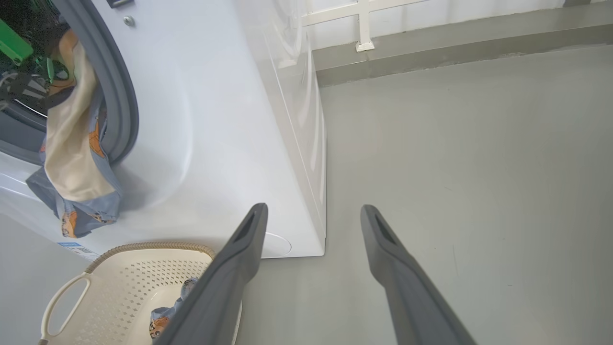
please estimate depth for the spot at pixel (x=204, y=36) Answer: Around 17.6 cm.
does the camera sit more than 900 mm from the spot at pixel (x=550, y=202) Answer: no
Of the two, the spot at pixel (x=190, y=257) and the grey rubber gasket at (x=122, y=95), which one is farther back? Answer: My answer is the spot at pixel (x=190, y=257).
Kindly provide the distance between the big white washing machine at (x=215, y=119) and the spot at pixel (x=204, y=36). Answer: About 7.6 cm, straight-line.
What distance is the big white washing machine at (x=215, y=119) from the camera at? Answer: Its depth is about 23.1 cm.
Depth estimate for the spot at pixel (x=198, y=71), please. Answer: Somewhere near 19.8 cm.
